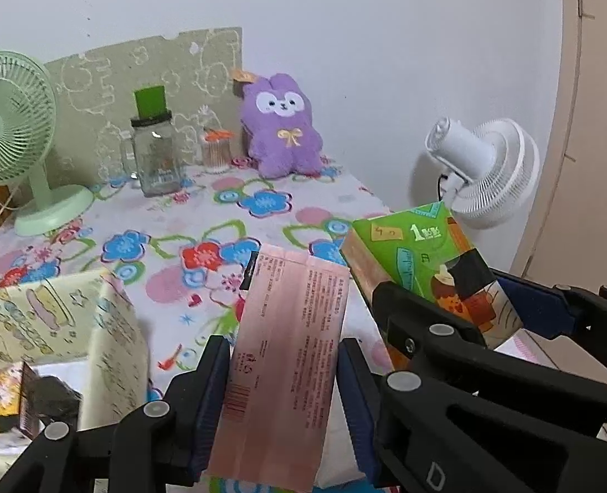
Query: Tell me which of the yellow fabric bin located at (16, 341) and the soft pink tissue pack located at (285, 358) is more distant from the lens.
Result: Between the yellow fabric bin located at (16, 341) and the soft pink tissue pack located at (285, 358), the more distant from the lens is the yellow fabric bin.
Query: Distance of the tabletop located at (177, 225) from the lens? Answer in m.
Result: The tabletop located at (177, 225) is at a depth of 0.471 m.
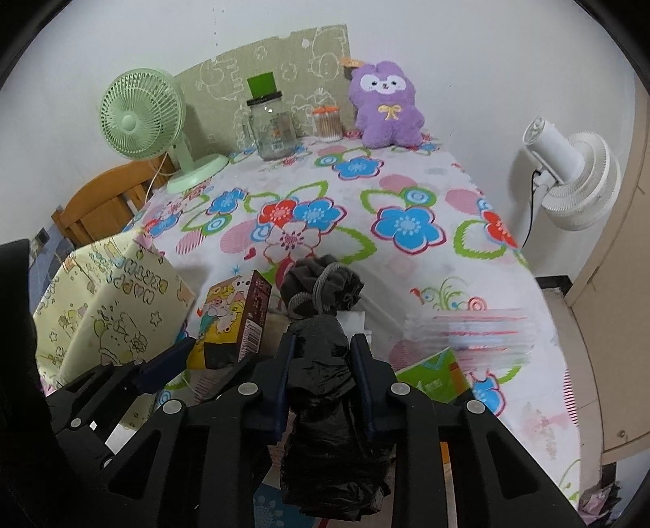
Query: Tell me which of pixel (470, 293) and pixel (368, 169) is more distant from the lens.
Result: Between pixel (470, 293) and pixel (368, 169), the more distant from the lens is pixel (368, 169).
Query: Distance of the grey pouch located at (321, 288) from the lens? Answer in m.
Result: The grey pouch located at (321, 288) is at a depth of 0.176 m.
